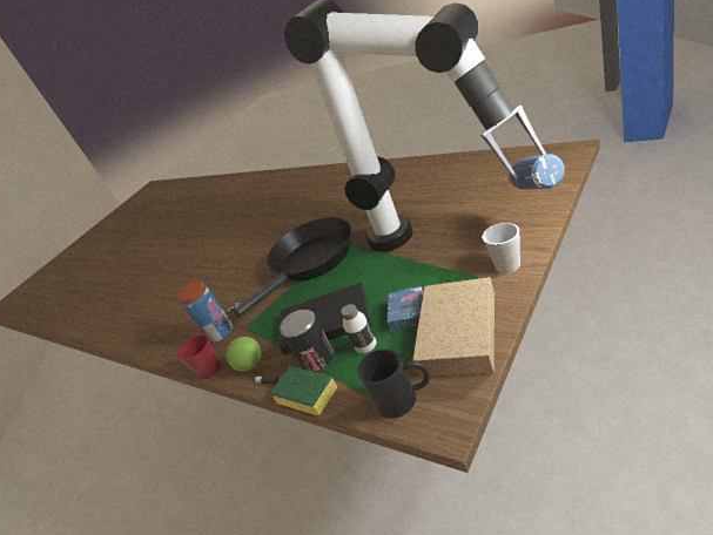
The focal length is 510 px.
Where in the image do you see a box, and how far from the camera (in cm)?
(404,307), 103.5 cm

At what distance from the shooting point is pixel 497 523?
5.122 feet

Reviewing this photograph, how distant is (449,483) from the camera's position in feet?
5.620

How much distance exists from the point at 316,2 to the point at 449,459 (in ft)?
2.827

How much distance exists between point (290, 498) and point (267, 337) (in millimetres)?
1001

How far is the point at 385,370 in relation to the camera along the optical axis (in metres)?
0.897

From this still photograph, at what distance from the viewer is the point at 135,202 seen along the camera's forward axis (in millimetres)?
2292

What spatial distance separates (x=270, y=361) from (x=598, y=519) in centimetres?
109.5

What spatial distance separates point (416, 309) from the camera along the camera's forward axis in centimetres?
102.0

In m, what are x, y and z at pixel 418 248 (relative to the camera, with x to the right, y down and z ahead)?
(0.147, -0.045, 1.233)

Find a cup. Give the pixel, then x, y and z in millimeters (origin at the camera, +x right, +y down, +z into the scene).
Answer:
[202, 360], at (-332, 202, 1082)

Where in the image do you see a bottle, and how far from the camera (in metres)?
[357, 329], 0.973 metres

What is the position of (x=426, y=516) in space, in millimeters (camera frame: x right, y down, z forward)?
(229, 813, 1648)

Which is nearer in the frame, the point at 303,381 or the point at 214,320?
the point at 303,381

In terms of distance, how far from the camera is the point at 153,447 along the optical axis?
7.639 feet

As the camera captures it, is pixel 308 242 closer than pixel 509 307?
No

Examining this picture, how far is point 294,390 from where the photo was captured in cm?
94.9

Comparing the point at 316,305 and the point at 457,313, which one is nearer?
the point at 457,313

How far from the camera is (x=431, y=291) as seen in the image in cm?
101.7

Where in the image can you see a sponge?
(304,390)

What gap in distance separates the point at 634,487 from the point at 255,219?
4.624ft
